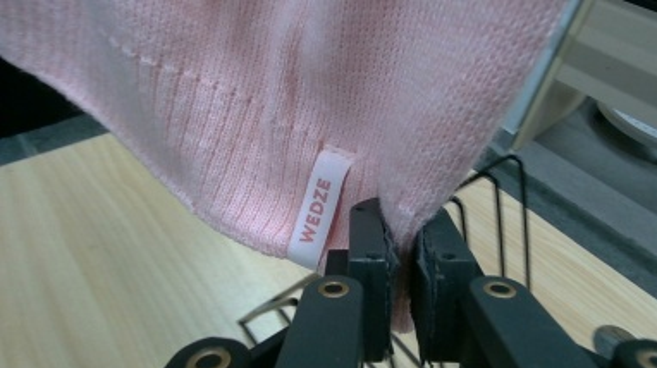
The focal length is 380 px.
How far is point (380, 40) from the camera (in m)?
0.095
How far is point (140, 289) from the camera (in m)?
0.329
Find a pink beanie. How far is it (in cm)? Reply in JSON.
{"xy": [234, 86], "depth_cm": 12.5}
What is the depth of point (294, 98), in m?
0.120
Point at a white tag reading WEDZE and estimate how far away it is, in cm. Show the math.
Position in the image: (320, 202)
Edges: (303, 202), (334, 212)
Size in the image = √((334 - 303)² + (212 - 202)²) = 33 px
True size ≈ 1.1 cm
Distance = focal length × true size / size in the image = 380 × 1.1 / 33 = 12.7 cm
